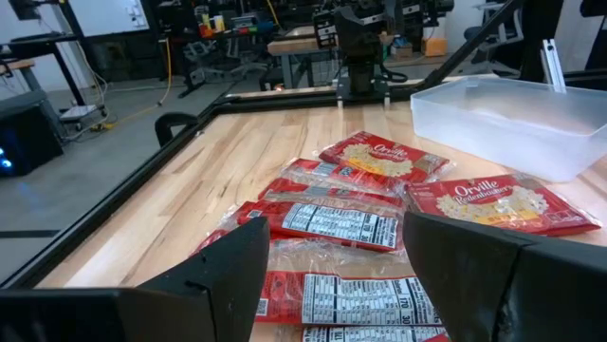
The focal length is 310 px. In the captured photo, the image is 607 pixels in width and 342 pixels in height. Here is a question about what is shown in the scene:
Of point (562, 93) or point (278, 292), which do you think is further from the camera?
point (562, 93)

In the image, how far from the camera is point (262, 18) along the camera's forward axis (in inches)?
138.94

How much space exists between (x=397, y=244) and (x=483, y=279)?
8.95 inches

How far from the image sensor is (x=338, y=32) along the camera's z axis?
618 millimetres

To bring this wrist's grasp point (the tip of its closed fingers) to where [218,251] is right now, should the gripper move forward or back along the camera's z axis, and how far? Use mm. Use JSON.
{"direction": "back", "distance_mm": 31}

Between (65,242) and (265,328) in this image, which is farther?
(65,242)

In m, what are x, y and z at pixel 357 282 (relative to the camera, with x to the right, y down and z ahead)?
(0.043, 0.090, 0.257)

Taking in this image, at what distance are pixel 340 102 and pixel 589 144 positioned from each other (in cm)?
47.4

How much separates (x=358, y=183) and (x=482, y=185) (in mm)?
149

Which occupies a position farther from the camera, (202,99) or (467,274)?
(202,99)

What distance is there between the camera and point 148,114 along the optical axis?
3.638 metres

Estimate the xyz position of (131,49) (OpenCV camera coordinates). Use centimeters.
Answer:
(-225.6, -161.2, 393.1)

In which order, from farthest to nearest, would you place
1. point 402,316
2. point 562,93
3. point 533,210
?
point 562,93
point 533,210
point 402,316

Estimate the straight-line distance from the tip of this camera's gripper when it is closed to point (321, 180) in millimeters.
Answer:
306

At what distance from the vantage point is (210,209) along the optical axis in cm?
41.4

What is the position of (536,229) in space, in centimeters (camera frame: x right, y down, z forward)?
(23.0, 5.5, 30.4)

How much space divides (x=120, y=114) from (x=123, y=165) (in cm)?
138.0

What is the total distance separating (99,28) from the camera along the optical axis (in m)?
3.707

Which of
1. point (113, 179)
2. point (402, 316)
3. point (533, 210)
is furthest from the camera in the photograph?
point (113, 179)

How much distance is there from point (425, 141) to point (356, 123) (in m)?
0.153

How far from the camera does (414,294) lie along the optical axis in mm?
242

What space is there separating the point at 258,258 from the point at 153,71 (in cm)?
466.2

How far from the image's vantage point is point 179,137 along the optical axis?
628 mm

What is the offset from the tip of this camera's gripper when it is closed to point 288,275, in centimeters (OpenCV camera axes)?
(-2.5, 6.8, 15.9)

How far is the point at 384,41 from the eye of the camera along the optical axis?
0.605 metres

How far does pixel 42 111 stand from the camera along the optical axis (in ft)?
8.647

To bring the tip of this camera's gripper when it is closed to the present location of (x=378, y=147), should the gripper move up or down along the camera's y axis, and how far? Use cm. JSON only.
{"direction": "up", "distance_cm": 6.2}
